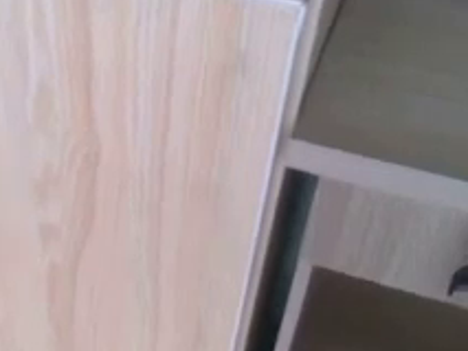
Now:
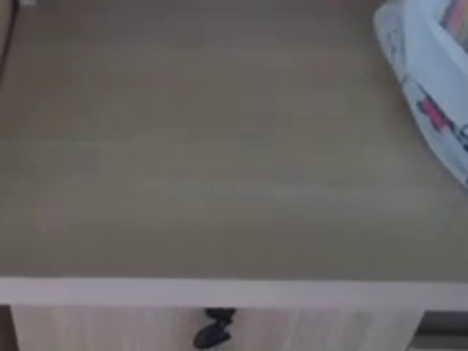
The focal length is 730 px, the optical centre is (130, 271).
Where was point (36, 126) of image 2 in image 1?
[368, 51]
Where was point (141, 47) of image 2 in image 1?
out of view
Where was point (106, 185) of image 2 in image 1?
[424, 109]
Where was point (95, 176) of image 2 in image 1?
[415, 101]
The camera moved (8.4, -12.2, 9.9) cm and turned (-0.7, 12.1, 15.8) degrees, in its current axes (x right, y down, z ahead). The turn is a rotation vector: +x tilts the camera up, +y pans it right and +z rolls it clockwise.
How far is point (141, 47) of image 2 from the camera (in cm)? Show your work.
In image 1: out of view, so can't triangulate
Depth ≈ 63.0 cm
